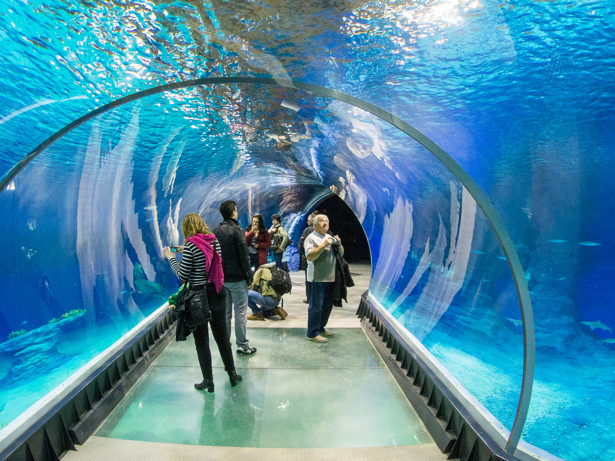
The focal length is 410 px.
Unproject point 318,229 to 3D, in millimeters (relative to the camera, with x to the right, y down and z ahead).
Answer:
(168, 2, 6702)

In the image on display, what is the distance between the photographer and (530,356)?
10.9 feet

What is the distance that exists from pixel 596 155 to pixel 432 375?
2885 mm

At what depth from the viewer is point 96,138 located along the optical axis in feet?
20.7

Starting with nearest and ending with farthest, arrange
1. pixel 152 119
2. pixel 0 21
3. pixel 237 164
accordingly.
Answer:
pixel 0 21, pixel 152 119, pixel 237 164

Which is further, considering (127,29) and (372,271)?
(372,271)

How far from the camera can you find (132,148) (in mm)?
7109

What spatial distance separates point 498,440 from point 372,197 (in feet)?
23.6

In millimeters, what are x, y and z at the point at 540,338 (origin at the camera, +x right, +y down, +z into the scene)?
(4155, 1965, 7531)

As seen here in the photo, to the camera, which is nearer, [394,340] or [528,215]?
[528,215]

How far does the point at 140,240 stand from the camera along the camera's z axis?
8718mm

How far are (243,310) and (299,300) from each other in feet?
17.7

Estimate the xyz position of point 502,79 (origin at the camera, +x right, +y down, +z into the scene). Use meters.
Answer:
(1.56, -1.22, 3.45)

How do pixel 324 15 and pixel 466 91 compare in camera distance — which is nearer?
pixel 324 15

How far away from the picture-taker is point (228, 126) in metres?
7.47

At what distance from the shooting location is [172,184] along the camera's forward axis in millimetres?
9696

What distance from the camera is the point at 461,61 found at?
345cm

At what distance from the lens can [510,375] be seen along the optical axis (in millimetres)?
5936

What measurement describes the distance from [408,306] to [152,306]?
5320 mm

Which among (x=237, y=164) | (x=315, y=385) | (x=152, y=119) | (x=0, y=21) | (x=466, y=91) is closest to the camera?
(x=0, y=21)

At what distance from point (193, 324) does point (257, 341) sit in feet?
10.1

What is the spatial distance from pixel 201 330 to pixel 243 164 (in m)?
7.45

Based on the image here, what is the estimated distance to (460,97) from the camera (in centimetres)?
381
